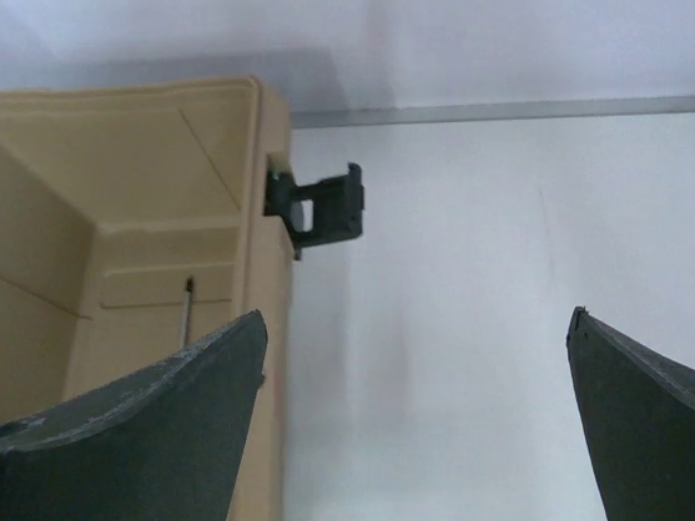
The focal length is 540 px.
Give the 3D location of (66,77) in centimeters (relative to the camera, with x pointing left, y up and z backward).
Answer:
(27.8, 18.3, -58.0)

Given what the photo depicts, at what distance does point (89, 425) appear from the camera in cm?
8.2

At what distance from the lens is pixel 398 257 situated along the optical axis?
0.520 meters

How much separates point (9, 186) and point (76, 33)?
0.168 meters

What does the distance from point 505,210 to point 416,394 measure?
206 millimetres

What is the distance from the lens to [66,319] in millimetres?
505

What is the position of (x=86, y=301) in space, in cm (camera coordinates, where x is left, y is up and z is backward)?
(23.7, -3.7, -52.9)

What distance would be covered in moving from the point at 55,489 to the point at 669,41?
611 mm

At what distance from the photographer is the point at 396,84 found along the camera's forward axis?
0.568 metres

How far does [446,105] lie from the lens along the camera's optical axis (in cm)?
59.2

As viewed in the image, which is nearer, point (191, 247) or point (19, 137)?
point (19, 137)

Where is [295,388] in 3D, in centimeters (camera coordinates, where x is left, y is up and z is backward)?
(4.4, -11.2, -47.9)

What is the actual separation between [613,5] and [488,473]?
0.431 metres

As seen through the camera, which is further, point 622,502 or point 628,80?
point 628,80

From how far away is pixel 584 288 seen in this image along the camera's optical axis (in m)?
0.481

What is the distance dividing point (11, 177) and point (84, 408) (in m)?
0.434

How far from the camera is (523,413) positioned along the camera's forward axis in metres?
0.442

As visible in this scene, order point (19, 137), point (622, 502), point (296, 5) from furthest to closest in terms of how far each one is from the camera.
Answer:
point (296, 5), point (19, 137), point (622, 502)

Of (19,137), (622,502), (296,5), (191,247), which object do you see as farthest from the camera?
(191,247)

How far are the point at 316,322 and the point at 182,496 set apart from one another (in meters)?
0.401

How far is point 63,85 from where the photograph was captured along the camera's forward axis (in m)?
0.590

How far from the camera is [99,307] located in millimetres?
531

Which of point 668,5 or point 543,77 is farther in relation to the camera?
point 543,77
